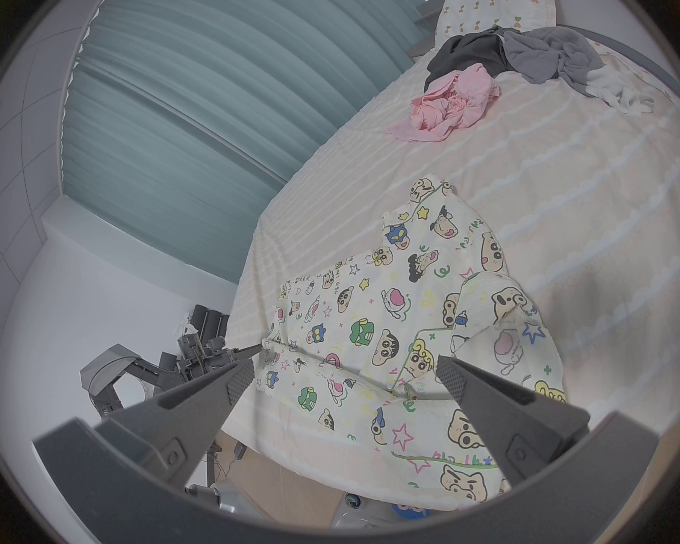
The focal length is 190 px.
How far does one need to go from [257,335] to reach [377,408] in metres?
0.53

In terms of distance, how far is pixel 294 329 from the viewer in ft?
1.51

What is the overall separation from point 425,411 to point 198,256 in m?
2.51

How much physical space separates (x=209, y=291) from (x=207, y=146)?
5.481ft

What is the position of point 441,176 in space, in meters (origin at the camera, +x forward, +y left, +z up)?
(0.317, -0.192, 0.179)

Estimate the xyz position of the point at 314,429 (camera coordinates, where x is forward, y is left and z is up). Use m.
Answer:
(0.294, 0.045, -0.285)

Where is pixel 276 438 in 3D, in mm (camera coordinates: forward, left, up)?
(350, 144, -379)

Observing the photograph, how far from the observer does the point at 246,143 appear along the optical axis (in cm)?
117.0

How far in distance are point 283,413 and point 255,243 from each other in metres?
1.06

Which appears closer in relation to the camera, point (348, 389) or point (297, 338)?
point (348, 389)

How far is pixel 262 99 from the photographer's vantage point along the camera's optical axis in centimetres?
95.1

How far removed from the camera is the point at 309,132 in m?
1.18

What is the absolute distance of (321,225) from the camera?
0.60 meters

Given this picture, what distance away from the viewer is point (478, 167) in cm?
26.2

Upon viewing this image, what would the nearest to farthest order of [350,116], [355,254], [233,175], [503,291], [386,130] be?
[503,291] < [355,254] < [386,130] < [350,116] < [233,175]

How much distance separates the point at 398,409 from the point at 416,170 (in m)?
0.43

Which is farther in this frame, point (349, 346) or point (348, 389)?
point (349, 346)

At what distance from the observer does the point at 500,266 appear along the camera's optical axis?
0.616 ft

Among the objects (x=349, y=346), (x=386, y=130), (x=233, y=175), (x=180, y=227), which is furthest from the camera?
(x=180, y=227)

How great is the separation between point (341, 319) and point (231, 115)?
1516 millimetres

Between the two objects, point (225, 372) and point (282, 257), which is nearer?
point (225, 372)

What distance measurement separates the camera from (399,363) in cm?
24.1

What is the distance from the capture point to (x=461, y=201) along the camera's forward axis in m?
0.25
